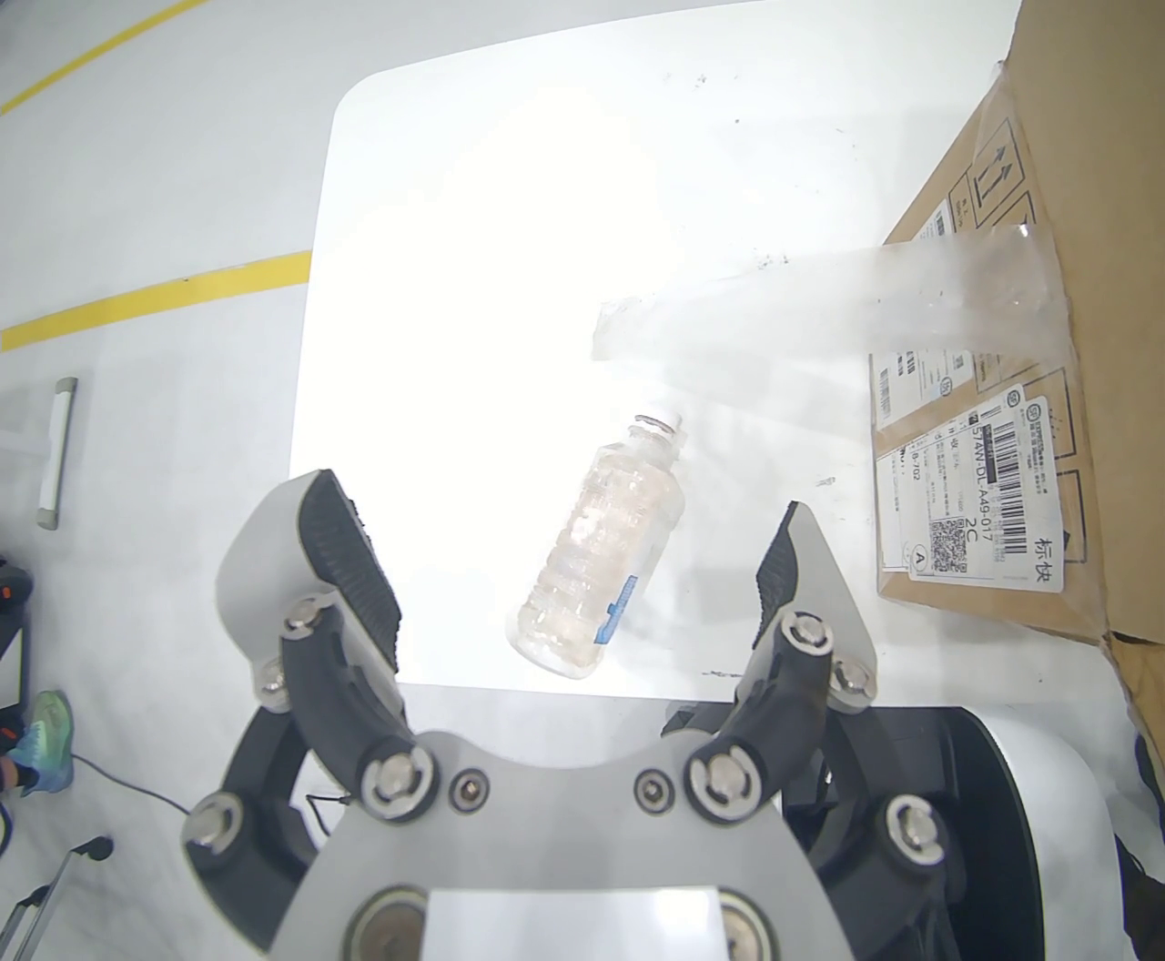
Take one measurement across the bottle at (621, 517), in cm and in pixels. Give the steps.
Real size ≈ 17.2 cm
Edges: (547, 668), (674, 412)
Size in the image = √((674 − 547)² + (668 − 412)²) = 286 px
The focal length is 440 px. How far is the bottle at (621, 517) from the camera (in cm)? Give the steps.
Depth = focal length × real size / size in the image = 440 × 17.2 / 286 = 26.5 cm
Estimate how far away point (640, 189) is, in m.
0.354
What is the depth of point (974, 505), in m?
0.191
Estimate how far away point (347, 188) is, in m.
0.411
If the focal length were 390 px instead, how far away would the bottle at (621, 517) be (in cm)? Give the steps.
Depth = focal length × real size / size in the image = 390 × 17.2 / 286 = 23.5 cm
